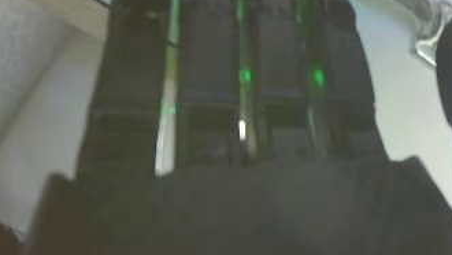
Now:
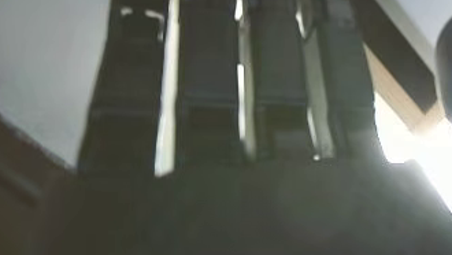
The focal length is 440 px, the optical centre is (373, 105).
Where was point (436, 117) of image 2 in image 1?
out of view
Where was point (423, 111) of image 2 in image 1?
out of view
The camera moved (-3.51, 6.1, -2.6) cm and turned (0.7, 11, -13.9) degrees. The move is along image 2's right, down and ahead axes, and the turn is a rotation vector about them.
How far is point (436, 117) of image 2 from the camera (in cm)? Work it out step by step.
In image 1: out of view, so can't triangulate
Depth by eye: about 24.5 cm
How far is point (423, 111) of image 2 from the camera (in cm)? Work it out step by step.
In image 1: out of view, so can't triangulate
Depth by eye: about 24.0 cm
